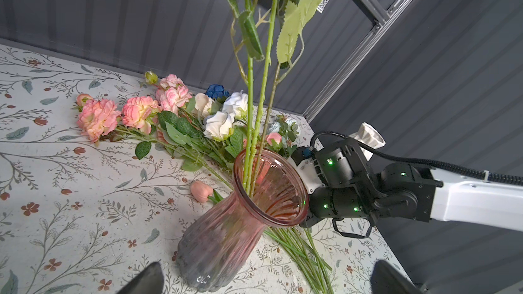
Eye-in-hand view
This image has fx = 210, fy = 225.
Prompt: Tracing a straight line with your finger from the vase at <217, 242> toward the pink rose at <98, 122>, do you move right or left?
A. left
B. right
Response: A

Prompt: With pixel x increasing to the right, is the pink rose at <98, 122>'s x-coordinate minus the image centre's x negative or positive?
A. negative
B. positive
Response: A

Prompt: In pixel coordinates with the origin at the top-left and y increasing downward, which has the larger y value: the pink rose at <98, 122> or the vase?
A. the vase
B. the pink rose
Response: A

